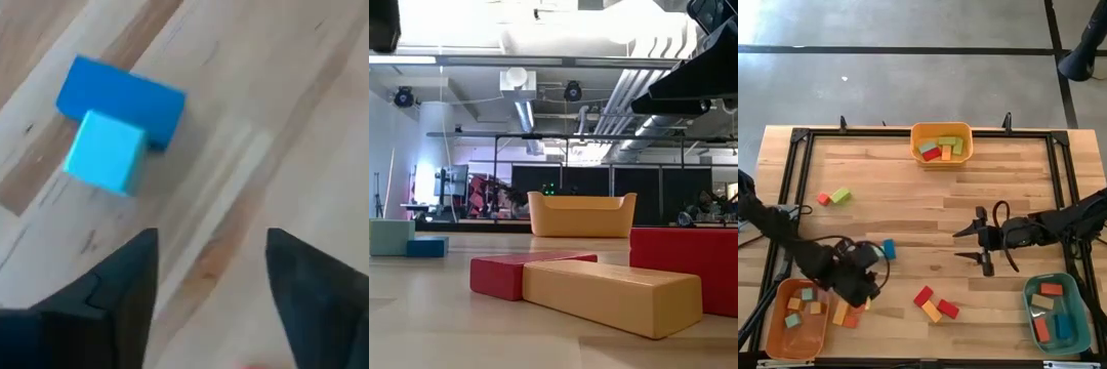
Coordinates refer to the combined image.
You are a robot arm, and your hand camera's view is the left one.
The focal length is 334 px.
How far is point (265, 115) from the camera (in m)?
0.186
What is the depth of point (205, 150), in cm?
18.2
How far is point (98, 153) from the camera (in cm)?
14.7
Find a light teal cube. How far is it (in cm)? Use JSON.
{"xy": [105, 153], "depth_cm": 14.8}
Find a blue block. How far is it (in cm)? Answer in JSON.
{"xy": [123, 94], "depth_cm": 16.8}
